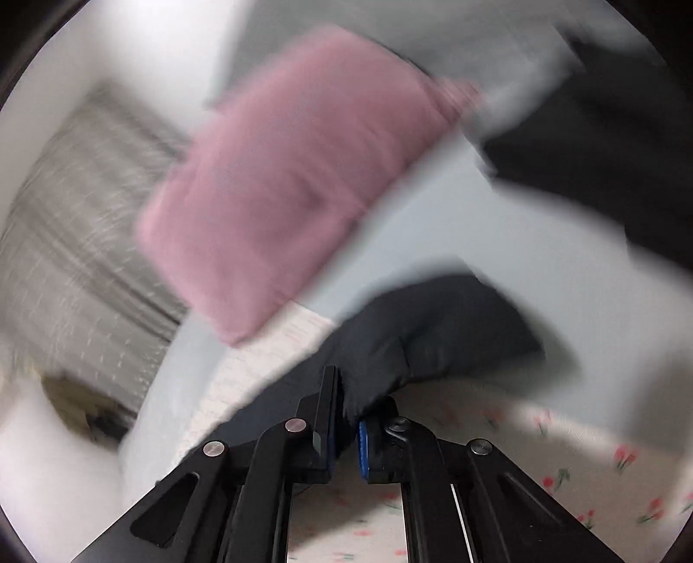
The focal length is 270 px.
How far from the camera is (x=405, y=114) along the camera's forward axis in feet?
0.906

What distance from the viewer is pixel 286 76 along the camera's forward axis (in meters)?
0.299

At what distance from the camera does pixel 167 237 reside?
0.368 meters

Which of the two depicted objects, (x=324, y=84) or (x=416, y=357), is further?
(x=324, y=84)

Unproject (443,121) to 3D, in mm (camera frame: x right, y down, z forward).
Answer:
(124, -231, 270)

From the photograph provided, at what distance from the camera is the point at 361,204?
30.8 centimetres

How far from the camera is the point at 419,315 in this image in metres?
0.135

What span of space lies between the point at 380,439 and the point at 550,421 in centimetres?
10.0

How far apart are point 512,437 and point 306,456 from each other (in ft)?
0.362

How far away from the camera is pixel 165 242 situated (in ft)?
1.225

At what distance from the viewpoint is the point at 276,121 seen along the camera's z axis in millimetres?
314

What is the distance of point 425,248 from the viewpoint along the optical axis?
0.237 metres

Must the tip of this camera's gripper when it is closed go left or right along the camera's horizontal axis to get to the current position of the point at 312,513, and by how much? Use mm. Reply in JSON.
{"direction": "left", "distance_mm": 28}

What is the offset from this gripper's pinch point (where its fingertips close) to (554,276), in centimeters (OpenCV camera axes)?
(13.5, -5.3, 0.8)

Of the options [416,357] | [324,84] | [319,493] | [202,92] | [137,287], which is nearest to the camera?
[416,357]

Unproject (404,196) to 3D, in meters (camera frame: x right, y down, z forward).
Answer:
(0.069, -0.127, 0.300)

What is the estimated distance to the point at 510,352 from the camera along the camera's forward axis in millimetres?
119

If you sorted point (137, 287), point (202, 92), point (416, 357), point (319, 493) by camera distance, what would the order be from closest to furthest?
point (416, 357) → point (319, 493) → point (202, 92) → point (137, 287)

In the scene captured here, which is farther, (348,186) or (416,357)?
(348,186)

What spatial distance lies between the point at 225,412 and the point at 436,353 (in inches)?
13.93

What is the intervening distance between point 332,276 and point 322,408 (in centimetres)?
24.2

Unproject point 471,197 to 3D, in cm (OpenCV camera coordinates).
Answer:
(11.9, -10.0, 22.4)

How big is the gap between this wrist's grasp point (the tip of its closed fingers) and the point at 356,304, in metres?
0.137

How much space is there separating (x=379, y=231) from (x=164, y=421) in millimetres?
799

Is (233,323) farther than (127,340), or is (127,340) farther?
(127,340)

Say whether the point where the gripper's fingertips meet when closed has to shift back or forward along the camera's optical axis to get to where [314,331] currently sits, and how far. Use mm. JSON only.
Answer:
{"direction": "forward", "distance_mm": 160}

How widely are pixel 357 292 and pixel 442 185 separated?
0.500 feet
